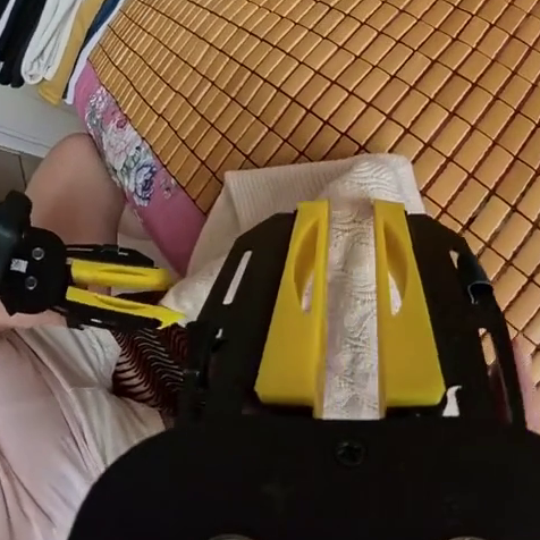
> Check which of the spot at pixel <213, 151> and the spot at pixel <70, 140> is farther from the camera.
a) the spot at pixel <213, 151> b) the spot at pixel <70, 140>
b
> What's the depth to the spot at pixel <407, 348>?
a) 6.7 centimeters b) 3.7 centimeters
a
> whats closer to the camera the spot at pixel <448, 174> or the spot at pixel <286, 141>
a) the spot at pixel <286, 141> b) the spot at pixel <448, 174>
b
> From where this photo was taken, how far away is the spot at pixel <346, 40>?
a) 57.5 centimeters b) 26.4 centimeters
b
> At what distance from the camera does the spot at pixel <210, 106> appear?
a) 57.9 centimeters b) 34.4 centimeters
b
